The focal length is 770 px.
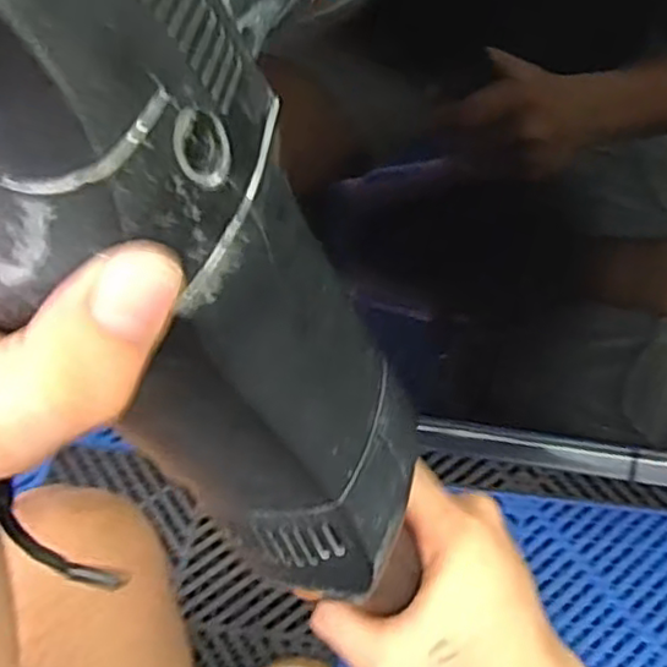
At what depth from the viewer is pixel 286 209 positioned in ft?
0.658

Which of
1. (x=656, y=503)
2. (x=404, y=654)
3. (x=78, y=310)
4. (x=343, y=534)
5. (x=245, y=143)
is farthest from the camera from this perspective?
(x=656, y=503)

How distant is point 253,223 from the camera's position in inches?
7.18

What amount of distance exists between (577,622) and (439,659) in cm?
63.5

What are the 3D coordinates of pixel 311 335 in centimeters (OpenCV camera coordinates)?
(-0.5, 0.1, 22.0)

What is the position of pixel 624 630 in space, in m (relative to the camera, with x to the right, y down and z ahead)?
(0.341, 0.348, 0.881)

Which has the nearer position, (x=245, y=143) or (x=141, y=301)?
(x=141, y=301)

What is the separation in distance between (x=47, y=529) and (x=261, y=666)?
493 mm

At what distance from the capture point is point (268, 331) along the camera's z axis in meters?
0.201

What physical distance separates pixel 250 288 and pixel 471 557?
20.6 cm

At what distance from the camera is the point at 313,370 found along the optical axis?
22.1 centimetres

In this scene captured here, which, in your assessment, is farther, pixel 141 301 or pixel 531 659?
pixel 531 659

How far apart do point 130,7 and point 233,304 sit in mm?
65

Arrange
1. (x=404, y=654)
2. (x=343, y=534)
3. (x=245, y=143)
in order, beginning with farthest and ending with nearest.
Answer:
(x=404, y=654) → (x=343, y=534) → (x=245, y=143)

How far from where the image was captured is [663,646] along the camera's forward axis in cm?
86.7

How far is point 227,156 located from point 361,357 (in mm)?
97

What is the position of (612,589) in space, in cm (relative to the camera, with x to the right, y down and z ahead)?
(33.6, 30.7, 90.6)

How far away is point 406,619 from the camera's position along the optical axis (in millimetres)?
341

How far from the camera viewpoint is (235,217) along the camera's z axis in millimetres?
177

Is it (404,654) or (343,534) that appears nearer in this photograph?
(343,534)

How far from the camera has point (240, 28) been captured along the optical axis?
0.631 feet

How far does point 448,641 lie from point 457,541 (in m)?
0.042

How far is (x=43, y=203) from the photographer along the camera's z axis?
15.2cm
